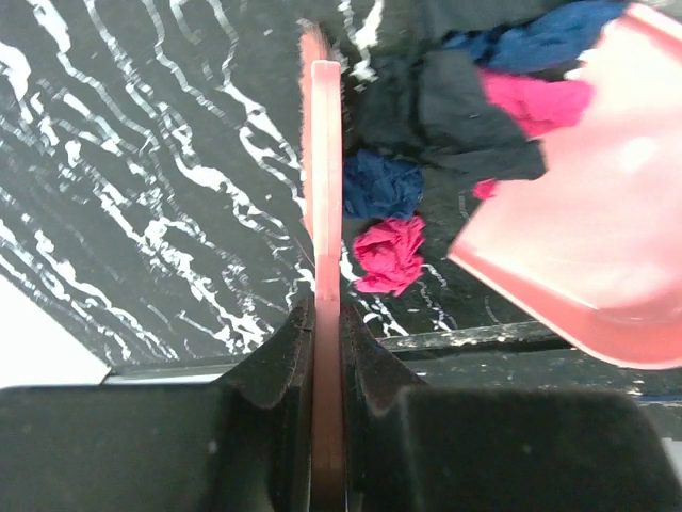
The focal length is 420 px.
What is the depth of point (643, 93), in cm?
17.8
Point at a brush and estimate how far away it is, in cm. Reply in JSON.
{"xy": [326, 191], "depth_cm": 12.9}
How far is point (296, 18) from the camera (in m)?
0.20
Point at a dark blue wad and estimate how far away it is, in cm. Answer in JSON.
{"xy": [382, 185], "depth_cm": 22.6}
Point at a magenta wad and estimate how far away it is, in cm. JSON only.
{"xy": [388, 256], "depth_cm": 25.3}
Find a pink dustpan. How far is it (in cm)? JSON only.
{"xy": [597, 236], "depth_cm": 22.0}
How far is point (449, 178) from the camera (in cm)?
23.2
